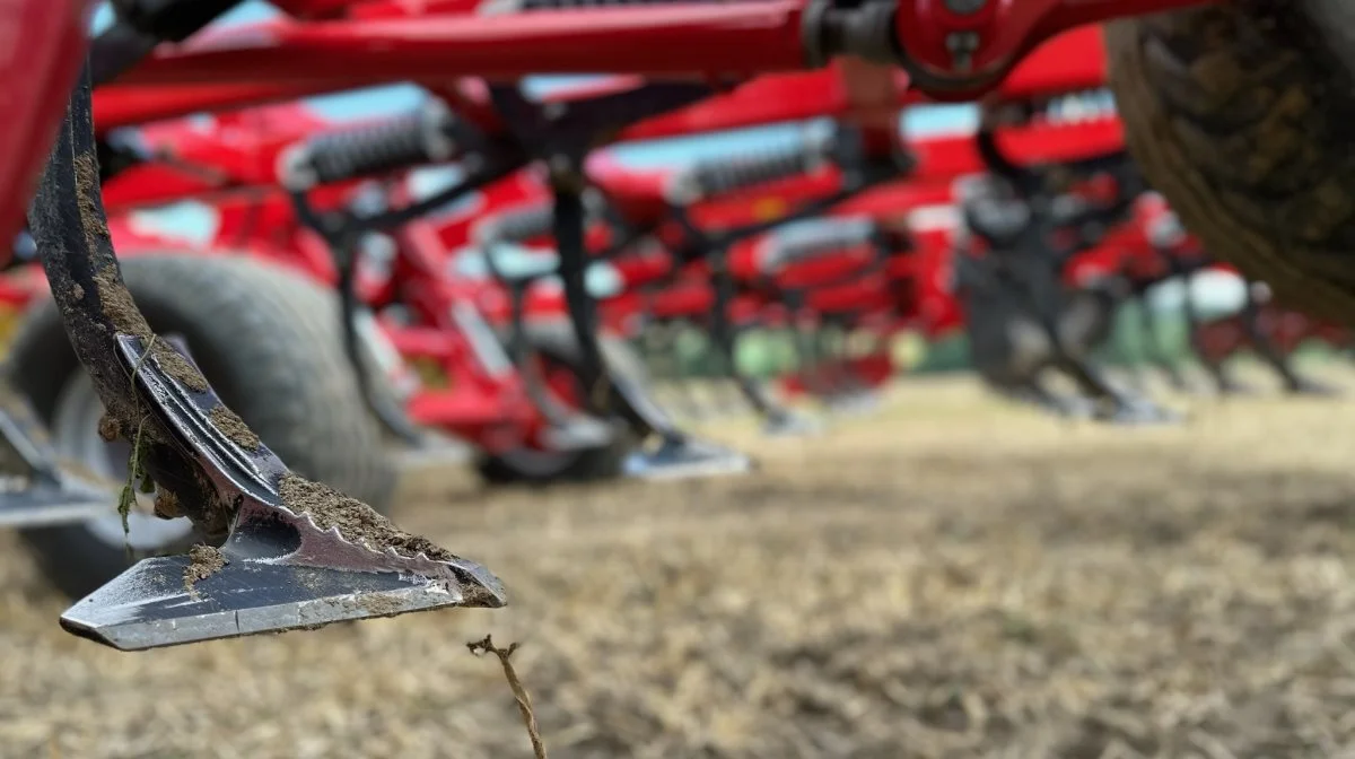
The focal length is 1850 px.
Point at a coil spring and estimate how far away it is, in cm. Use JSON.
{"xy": [373, 148], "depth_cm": 317.3}
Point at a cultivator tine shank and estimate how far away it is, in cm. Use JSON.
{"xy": [211, 469], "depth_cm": 130.8}
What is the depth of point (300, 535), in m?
1.29
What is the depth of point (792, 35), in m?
1.84
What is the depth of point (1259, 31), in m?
1.64
